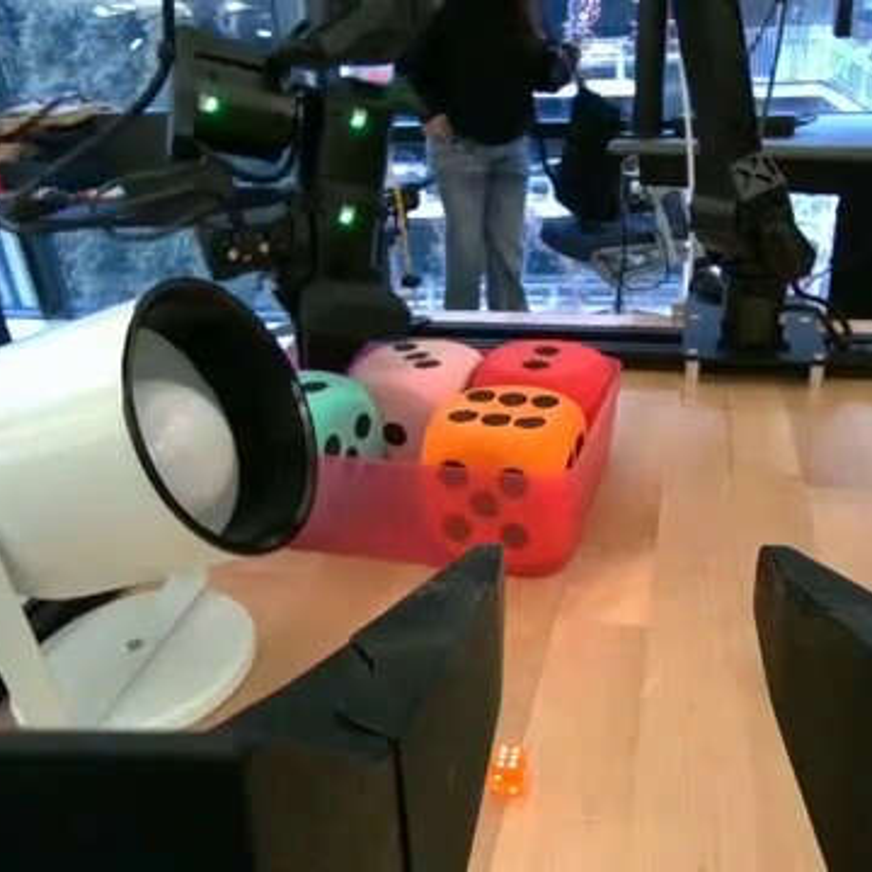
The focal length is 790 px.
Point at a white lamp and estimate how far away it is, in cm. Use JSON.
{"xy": [98, 463], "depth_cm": 26.5}
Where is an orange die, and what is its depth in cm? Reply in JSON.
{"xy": [512, 783], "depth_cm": 31.5}
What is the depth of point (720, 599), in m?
0.423
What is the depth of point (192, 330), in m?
0.339
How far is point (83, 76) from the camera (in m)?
3.071
